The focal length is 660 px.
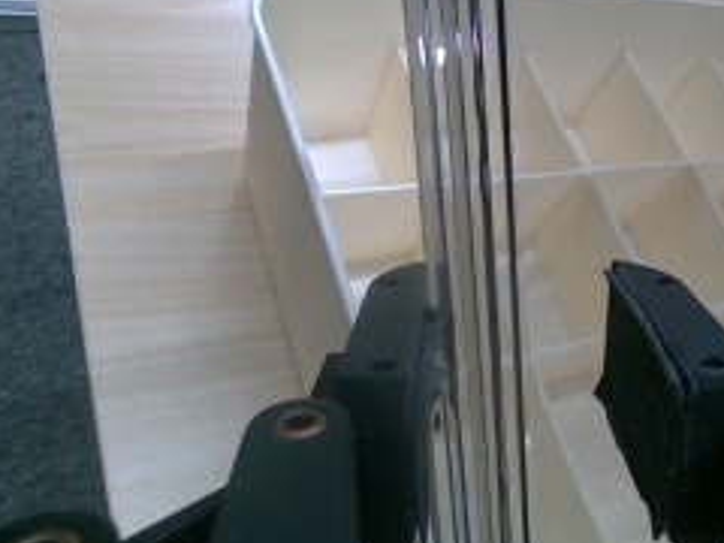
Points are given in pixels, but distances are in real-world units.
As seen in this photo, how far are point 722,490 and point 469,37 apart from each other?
0.197ft

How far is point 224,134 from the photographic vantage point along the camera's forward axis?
264 mm

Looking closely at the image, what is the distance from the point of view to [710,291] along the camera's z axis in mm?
254

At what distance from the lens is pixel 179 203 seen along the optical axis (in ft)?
0.802

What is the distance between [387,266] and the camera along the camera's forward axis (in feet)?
0.817

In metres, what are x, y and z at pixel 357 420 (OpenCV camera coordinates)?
(0.000, 0.017, 0.074)

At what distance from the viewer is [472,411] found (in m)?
0.085

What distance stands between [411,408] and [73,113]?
219mm

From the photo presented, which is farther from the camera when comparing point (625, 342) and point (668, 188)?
point (668, 188)

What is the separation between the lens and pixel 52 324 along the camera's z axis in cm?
85.9

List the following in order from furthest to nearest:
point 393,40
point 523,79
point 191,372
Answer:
point 523,79
point 393,40
point 191,372

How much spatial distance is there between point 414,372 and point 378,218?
14.9 centimetres

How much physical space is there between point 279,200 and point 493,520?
0.133 metres

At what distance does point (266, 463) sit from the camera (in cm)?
6.4

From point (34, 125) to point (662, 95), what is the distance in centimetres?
89.8

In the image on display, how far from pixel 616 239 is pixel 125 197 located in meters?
0.174

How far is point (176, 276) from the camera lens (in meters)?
0.231

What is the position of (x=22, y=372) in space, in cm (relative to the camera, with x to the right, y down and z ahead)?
(-38.9, 11.8, 82.4)

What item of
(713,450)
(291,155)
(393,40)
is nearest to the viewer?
(713,450)

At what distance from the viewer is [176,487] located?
198mm

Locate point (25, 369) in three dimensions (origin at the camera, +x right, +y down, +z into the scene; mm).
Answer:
(-387, 115, 827)

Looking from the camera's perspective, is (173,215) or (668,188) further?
(668,188)
